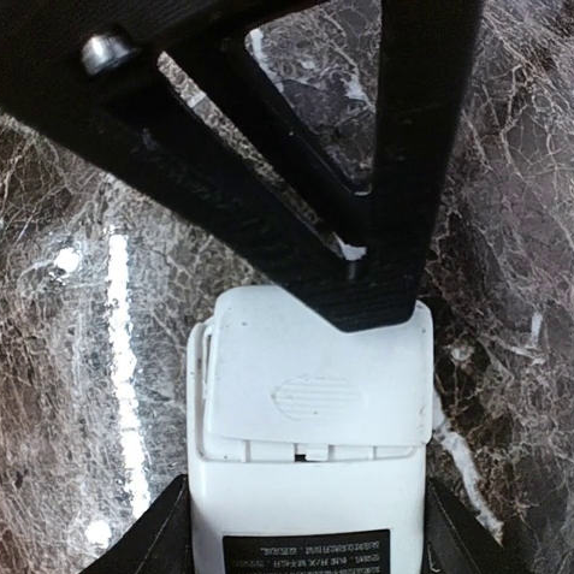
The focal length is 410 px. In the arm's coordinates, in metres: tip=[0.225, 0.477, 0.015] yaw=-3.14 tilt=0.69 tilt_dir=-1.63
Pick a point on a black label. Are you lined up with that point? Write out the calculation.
Black label: at (335, 554)
Where the gripper would land, going straight down: (310, 499)
Gap right in the image ≈ 0.005 m
Gap up in the image ≈ -0.010 m
Image right, in the arm's axes = (cos(yaw), sin(yaw)) = (cos(-3.14), sin(-3.14)) = (-1.000, -0.002)
Image up, in the arm's axes = (-sin(yaw), cos(yaw)) = (0.002, -1.000)
Move = gap right × image right + gap up × image up = 0.005 × (-1.000, -0.002) + (-0.010) × (0.002, -1.000) = (-0.005, 0.010) m
New position = tip + move = (0.225, 0.477) + (-0.005, 0.010) = (0.220, 0.487) m
Distance to move = √((-0.005)² + 0.010²) = 0.011 m
Lined up (within 0.02 m)? 0.011 < 0.02, so yes
